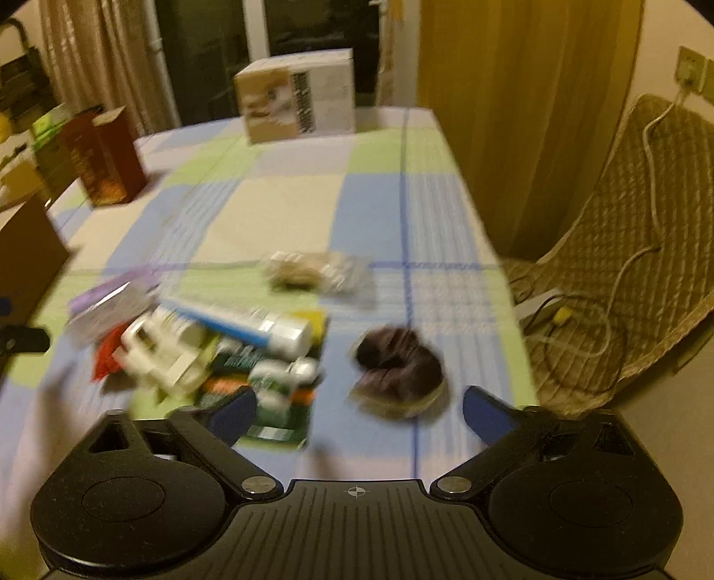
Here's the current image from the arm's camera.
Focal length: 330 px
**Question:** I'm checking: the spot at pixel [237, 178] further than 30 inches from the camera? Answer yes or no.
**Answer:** no

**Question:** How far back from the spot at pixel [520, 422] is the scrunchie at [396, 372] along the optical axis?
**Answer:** about 4.9 inches

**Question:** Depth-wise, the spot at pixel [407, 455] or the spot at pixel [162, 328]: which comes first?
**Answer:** the spot at pixel [407, 455]

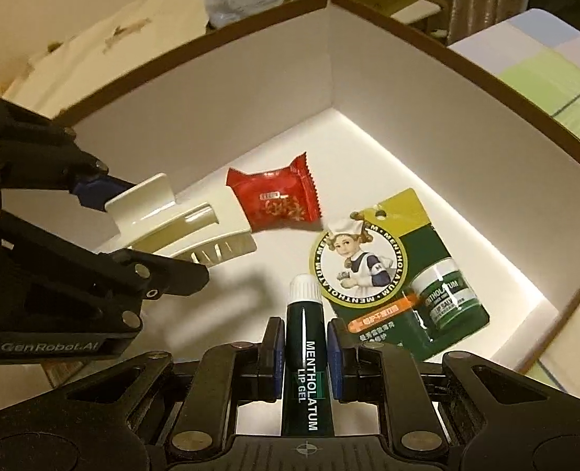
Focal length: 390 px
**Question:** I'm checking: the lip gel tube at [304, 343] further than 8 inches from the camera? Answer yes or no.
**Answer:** no

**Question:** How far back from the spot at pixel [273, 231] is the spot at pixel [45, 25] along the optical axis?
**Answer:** about 29.8 inches

